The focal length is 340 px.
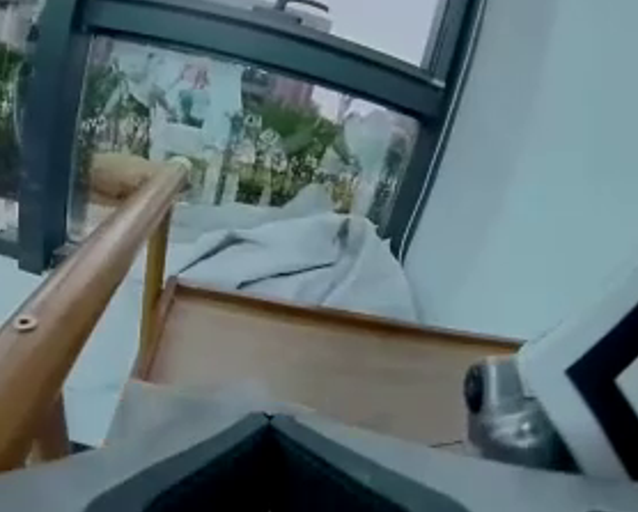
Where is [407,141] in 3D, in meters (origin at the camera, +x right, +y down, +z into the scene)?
(0.234, -0.296, 0.880)

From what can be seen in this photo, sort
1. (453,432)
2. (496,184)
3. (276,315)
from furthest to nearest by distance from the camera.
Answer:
(496,184) → (276,315) → (453,432)

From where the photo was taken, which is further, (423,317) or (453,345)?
(423,317)

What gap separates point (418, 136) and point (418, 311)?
0.426 metres

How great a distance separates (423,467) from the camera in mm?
73

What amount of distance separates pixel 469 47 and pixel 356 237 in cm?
51.5

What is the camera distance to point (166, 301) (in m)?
0.316

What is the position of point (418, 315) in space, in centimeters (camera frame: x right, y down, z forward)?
(22.9, 13.6, 79.0)

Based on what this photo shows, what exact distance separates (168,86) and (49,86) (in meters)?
0.276

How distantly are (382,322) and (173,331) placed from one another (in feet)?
0.811

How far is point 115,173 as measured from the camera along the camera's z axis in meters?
0.789

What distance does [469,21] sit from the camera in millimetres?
702

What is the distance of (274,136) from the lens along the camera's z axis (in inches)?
32.56

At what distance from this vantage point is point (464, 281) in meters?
0.685

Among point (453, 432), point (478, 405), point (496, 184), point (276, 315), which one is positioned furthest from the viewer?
point (496, 184)

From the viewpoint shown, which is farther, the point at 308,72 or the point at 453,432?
the point at 308,72

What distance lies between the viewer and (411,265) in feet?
2.770

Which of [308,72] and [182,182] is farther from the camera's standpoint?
[308,72]

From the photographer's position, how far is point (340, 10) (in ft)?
2.278

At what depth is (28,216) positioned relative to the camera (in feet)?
2.094

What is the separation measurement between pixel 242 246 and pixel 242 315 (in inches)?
16.31

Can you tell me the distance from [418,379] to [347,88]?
643 millimetres

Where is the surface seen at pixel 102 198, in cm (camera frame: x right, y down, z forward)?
(-57.9, -15.6, 81.0)
